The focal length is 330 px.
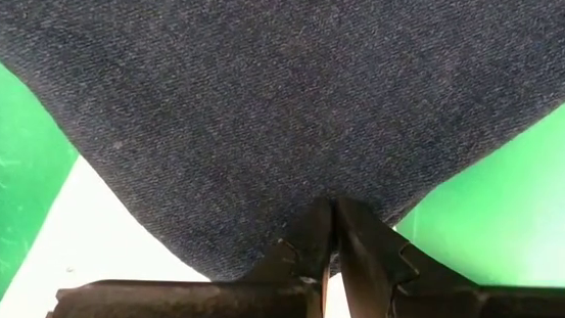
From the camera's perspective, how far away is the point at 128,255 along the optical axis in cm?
15.0

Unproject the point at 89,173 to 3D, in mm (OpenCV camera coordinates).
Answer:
(-86, 6, 148)

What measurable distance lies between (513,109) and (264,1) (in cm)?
8.9

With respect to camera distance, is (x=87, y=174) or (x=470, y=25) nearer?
(x=470, y=25)

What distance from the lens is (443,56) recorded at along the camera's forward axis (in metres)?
0.105

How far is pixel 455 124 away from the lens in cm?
10.7

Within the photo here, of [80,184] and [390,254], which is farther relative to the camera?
[80,184]

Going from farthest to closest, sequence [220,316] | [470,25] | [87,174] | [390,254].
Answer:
[87,174] > [470,25] > [390,254] > [220,316]

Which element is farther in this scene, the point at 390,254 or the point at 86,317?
the point at 390,254

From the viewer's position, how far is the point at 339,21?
0.352 ft

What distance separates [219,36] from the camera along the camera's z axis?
0.113 metres

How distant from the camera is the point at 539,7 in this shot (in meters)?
0.098

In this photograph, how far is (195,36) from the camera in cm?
11.3

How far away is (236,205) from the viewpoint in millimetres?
120

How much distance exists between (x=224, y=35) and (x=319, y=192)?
0.063 metres

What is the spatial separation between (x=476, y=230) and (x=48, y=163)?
0.186 metres

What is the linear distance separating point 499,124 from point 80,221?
17.6 centimetres

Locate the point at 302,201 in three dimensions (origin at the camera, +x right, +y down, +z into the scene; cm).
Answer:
(0.7, 1.5, 11.6)

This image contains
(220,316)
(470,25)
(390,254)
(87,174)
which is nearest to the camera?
(220,316)

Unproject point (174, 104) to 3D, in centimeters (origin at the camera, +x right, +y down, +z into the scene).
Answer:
(-3.8, -1.9, 11.7)

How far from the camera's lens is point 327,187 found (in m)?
0.114

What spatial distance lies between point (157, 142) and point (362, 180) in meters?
0.073

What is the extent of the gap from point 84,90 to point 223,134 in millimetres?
50
